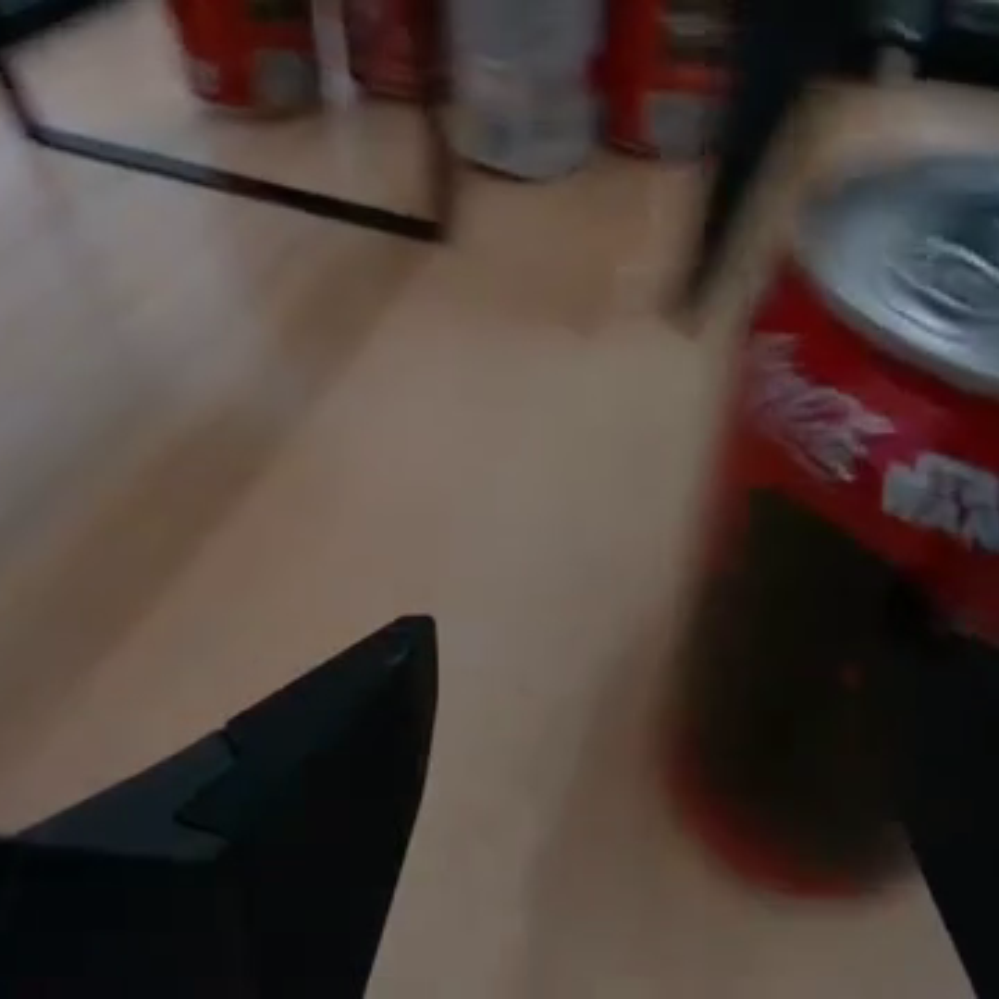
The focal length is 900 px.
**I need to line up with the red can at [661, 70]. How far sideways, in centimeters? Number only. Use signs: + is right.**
2.2

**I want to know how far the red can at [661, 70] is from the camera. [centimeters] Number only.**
35.0

